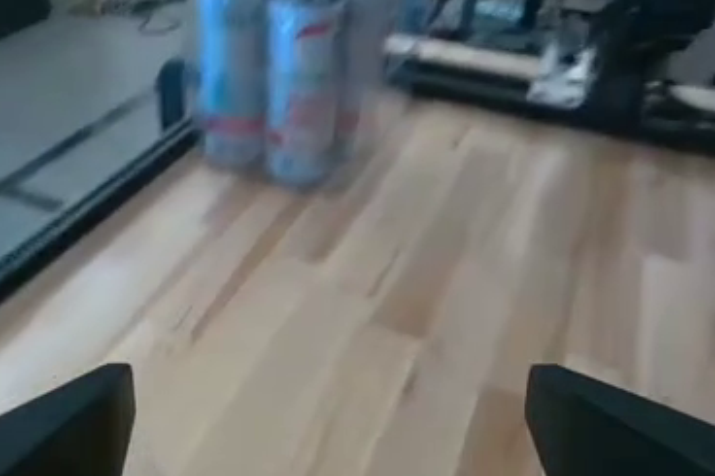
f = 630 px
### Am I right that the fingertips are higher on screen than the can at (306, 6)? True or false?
False.

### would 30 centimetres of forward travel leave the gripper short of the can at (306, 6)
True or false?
True.

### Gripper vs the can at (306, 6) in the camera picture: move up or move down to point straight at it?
up

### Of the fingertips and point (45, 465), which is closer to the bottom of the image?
Point (45, 465).

